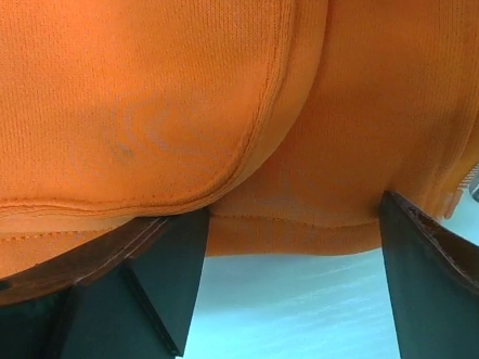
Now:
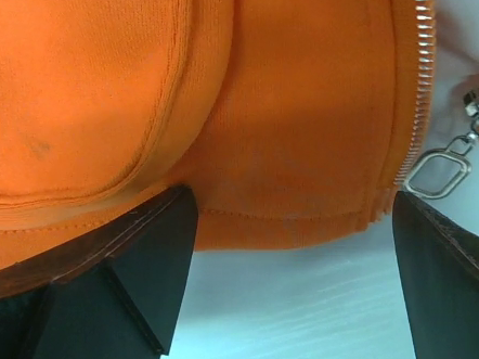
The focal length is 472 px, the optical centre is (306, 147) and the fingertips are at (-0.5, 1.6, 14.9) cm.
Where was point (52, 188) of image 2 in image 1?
[138, 195]
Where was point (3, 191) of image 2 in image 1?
[86, 197]
